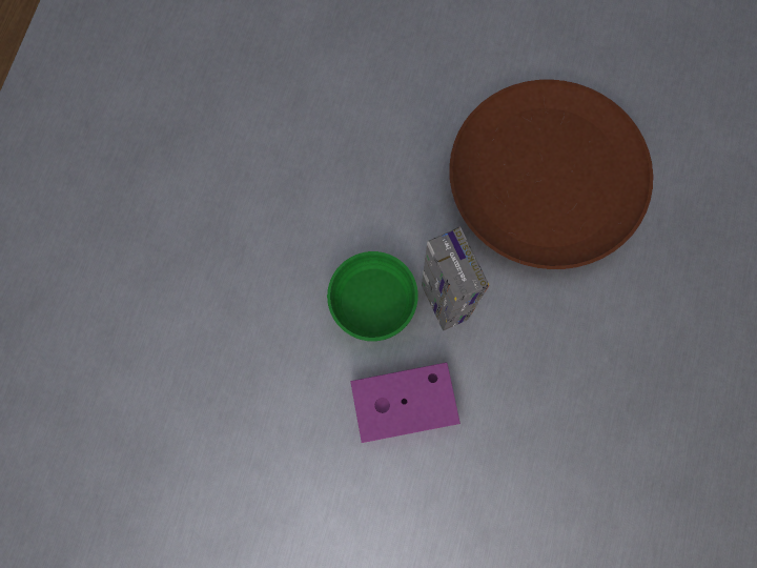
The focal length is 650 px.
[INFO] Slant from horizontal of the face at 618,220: 21°
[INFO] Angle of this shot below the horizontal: 78°
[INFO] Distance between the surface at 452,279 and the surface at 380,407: 0.155 m
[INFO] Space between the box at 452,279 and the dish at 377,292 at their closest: 0.006 m
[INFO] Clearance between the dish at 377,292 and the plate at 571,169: 0.066 m
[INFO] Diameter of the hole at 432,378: 0.008 m
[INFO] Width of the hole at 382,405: 0.012 m
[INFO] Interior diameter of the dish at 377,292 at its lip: 0.071 m
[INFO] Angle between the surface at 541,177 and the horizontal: 0°
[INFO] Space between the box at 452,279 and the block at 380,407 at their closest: 0.029 m
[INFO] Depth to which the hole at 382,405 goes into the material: 0.005 m
